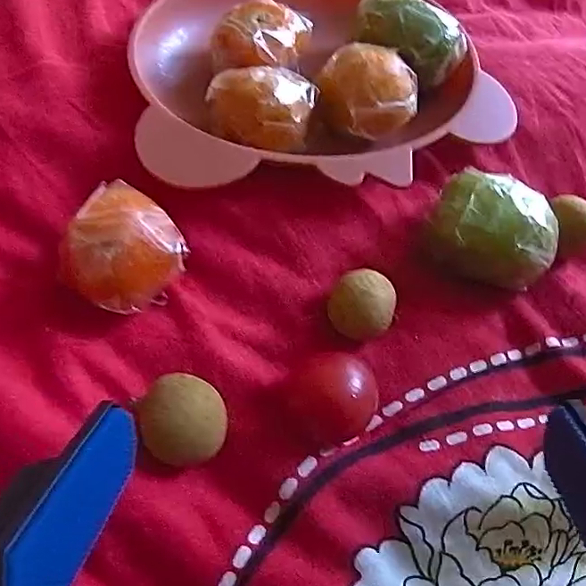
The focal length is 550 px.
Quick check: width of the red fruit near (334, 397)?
1.0 in
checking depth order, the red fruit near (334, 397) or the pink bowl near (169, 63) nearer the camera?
The red fruit
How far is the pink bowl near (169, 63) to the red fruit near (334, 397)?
6.1 in
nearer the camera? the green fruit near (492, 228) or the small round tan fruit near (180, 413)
The small round tan fruit
